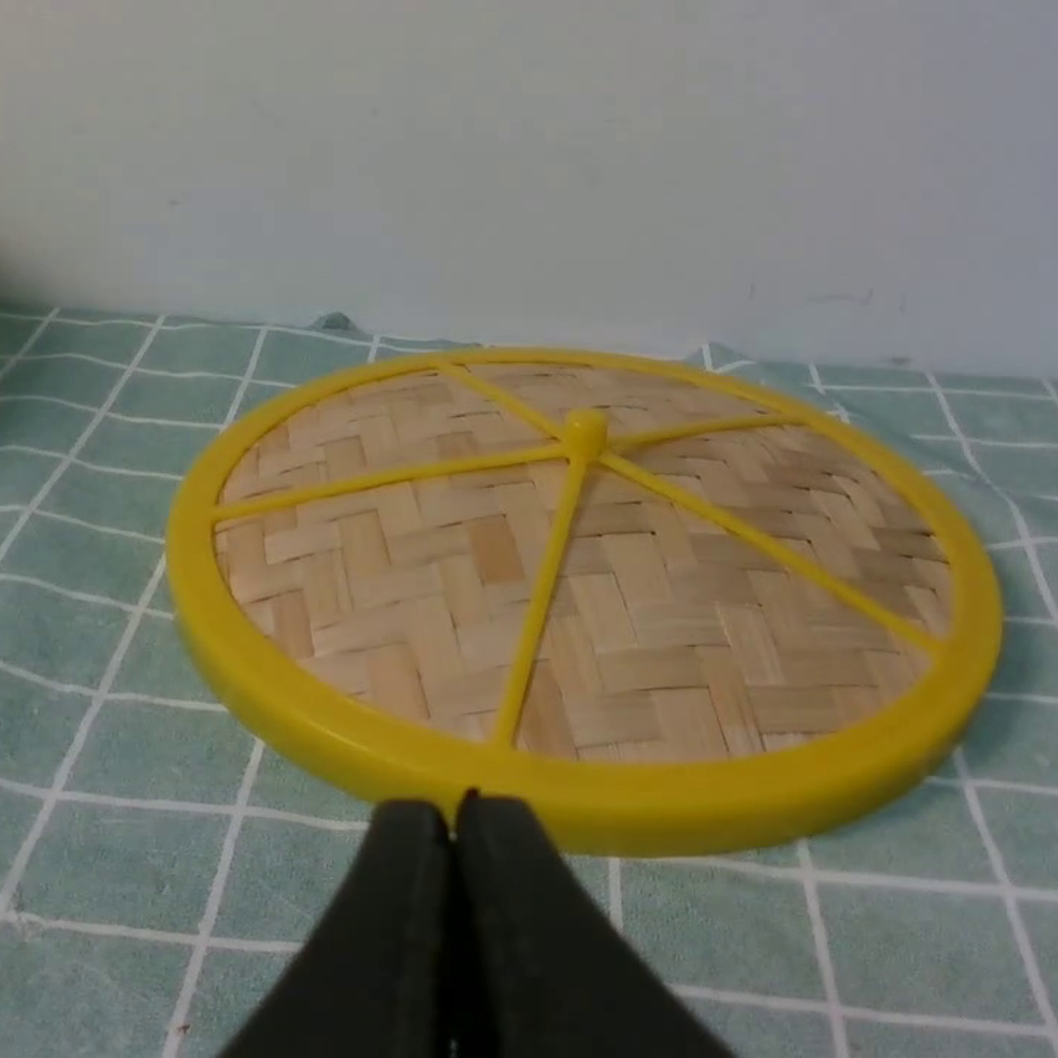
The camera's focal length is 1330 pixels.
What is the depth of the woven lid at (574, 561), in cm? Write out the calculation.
Real span ≈ 22.4 cm
Opposite edges: (215, 533), (951, 591)
Apparent span = √((951 − 215)² + (591 − 533)²) = 738 px
Depth = focal length × real span / apparent span = 1330 × 22.4 / 738 = 40.4 cm
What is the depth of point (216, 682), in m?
0.371
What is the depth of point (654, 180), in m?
0.539
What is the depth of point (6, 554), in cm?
42.6
